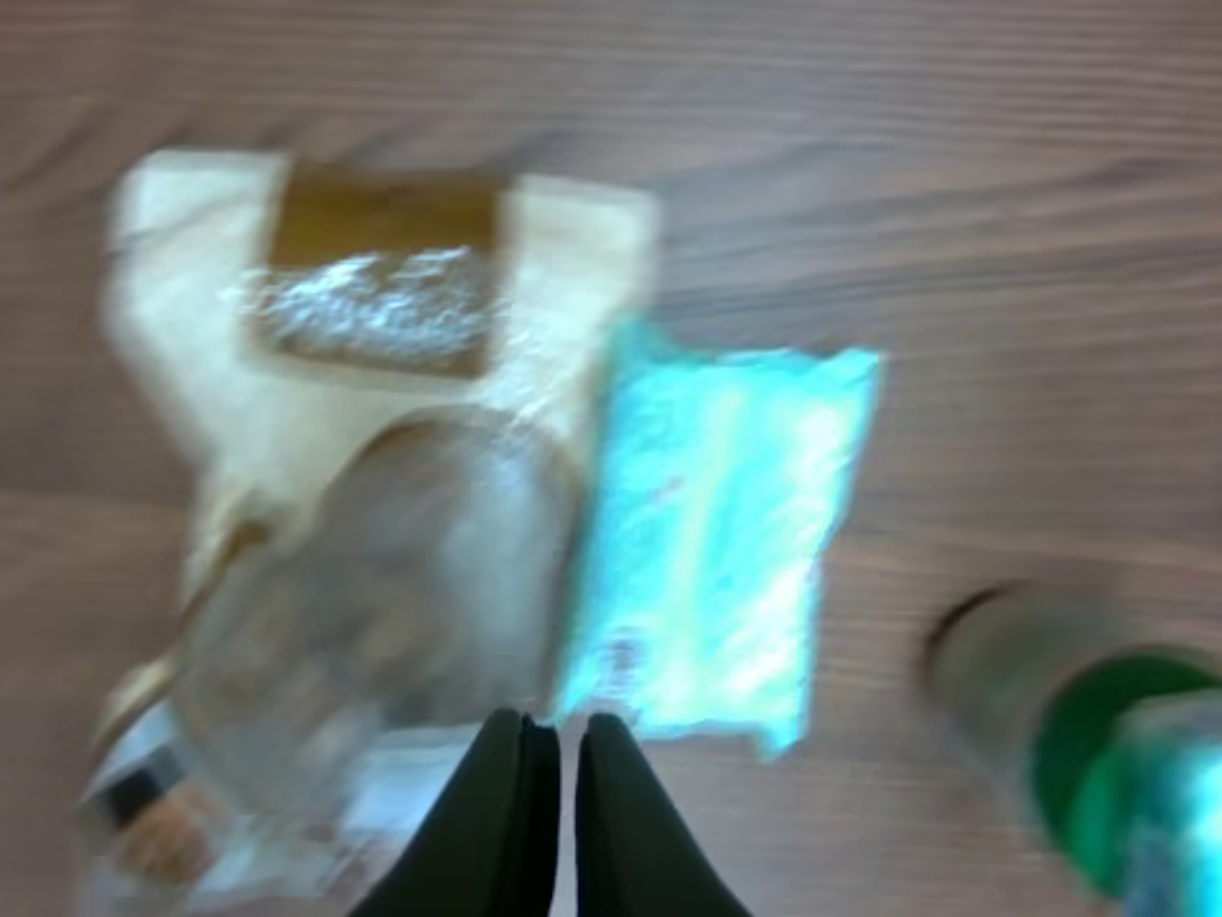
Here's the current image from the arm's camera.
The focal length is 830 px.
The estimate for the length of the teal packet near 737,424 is 11.4 cm.
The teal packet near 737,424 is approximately 6.9 cm in width.
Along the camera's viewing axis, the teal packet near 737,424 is 24.0 cm out.
